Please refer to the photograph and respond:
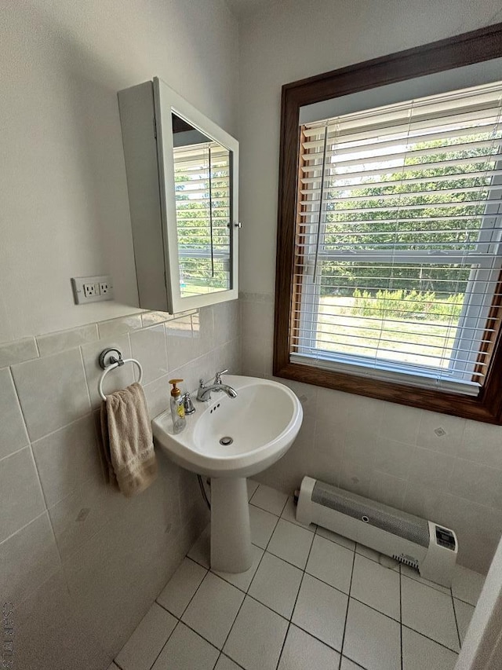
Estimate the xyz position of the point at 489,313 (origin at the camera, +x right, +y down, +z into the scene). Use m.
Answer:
(0.95, -0.09, 1.04)

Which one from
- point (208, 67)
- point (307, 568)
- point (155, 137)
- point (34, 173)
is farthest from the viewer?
point (307, 568)

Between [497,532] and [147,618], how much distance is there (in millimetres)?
1591

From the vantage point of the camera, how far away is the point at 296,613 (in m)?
1.11

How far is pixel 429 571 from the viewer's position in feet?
3.98

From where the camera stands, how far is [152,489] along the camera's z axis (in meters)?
1.06

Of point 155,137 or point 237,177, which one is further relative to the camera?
point 237,177

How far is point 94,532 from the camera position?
84 centimetres

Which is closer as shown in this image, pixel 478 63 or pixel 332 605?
pixel 478 63

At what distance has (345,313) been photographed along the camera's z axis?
1.29m

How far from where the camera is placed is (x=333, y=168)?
3.78 feet

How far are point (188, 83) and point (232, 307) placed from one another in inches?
36.1

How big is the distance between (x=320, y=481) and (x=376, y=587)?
1.57ft

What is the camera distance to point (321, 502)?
1.41m

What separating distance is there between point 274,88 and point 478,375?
1.56 metres

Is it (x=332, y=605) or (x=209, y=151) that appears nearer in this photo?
(x=209, y=151)

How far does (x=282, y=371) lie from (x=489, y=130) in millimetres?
1261

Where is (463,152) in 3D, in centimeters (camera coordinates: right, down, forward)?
(79, -68, 97)

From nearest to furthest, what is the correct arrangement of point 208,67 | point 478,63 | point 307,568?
point 478,63
point 208,67
point 307,568

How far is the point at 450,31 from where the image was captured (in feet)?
2.92

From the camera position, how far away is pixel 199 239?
0.97m

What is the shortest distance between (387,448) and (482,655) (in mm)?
914

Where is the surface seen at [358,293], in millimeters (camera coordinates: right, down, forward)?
(513, -198, 1237)
